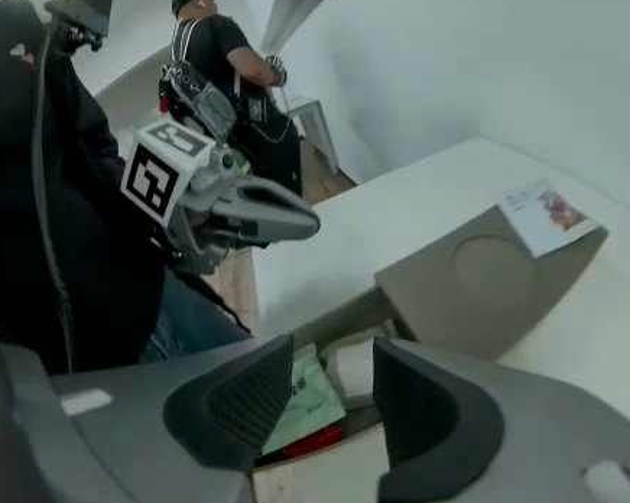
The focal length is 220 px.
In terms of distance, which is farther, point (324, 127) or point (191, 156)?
point (324, 127)

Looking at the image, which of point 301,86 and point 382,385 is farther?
point 301,86

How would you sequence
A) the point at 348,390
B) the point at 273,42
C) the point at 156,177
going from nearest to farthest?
the point at 156,177, the point at 348,390, the point at 273,42

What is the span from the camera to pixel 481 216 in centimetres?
19.4

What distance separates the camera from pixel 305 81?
1.672 meters

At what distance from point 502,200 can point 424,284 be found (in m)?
0.142

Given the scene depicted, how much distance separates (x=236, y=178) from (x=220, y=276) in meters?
1.623

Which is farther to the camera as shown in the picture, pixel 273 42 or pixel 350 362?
pixel 273 42

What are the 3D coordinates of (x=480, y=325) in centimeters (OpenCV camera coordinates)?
(12.2, 5.9, 13.4)

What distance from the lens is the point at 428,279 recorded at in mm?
176

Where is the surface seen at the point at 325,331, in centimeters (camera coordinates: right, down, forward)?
(1.0, 8.4, 22.3)

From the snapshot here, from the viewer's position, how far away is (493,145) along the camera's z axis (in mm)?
377

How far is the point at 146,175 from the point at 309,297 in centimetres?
22.9

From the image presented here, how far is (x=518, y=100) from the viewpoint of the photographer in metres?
0.272

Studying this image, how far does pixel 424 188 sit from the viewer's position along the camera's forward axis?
35.9 cm

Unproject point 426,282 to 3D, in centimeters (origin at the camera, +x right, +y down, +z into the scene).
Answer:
(9.6, 2.8, 17.5)

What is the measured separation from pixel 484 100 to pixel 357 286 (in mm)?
525

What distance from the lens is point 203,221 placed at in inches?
8.21

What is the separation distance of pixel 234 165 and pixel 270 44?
283.5 centimetres

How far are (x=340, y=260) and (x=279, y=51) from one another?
113.17 inches

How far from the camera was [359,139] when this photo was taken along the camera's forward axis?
1247 millimetres

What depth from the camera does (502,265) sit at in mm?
156

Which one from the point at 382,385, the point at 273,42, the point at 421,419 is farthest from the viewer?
the point at 273,42
